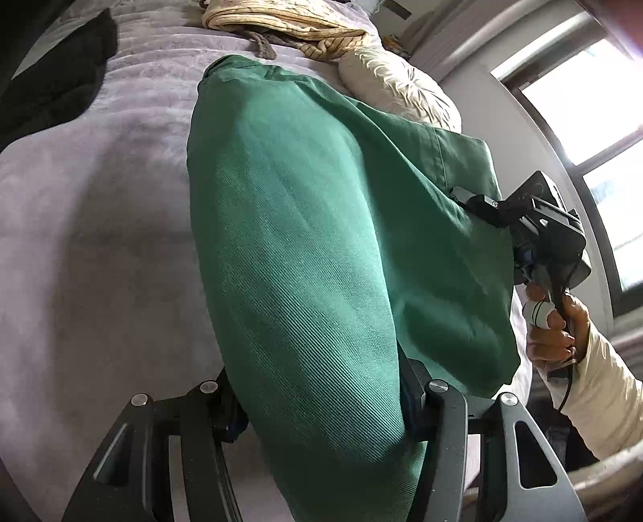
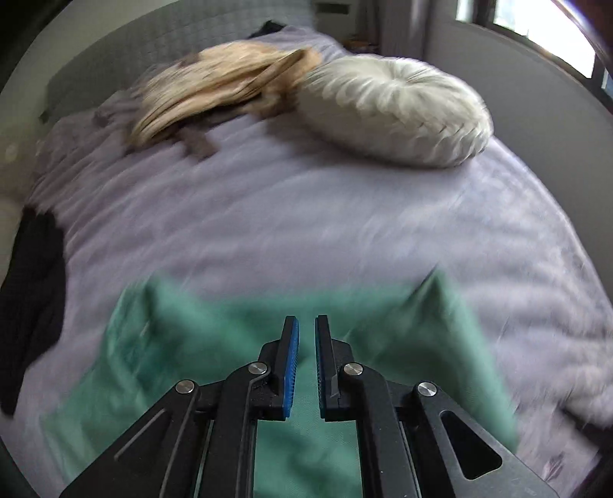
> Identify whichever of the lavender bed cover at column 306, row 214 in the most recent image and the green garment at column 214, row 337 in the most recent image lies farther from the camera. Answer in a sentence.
The lavender bed cover is further away.
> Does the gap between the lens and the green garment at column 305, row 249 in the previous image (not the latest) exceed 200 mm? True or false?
false
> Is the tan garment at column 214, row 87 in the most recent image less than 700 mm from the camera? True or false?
true
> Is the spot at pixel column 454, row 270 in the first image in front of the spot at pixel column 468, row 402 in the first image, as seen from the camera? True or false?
false
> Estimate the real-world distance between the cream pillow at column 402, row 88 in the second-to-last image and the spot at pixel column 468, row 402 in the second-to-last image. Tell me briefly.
Best guess: 552 mm.
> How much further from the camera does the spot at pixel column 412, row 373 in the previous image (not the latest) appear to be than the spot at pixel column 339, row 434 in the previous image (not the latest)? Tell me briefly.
About 23 mm further away.
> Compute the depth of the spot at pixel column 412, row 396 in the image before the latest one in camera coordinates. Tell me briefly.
Somewhere near 75 mm.
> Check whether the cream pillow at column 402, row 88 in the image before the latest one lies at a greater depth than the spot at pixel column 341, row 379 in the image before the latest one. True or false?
true
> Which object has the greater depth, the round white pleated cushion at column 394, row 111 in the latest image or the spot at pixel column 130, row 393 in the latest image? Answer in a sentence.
The round white pleated cushion at column 394, row 111 in the latest image is further away.
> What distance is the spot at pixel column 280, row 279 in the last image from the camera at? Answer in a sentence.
The spot at pixel column 280, row 279 in the last image sits about 210 mm away.
